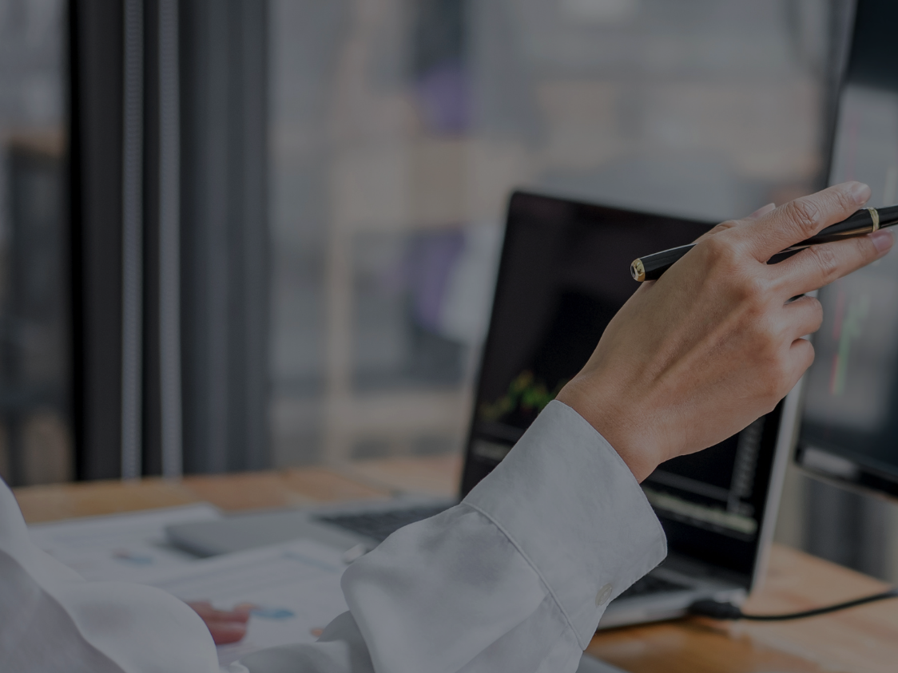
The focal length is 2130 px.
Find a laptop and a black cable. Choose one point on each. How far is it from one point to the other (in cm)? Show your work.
Laptop: at (517, 388), depth: about 128.6 cm
Black cable: at (871, 598), depth: about 122.3 cm
Difference in the image plane: about 24.2 cm
Depth difference = 128.6 - 122.3 = 6.3 cm
Distance = sqrt(difference in the image plane^2 + depth difference^2) = sqrt(24.2^2 + 6.3^2) = 25.0 cm
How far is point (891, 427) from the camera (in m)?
1.100
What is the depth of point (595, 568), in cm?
79.8
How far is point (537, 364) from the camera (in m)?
1.276
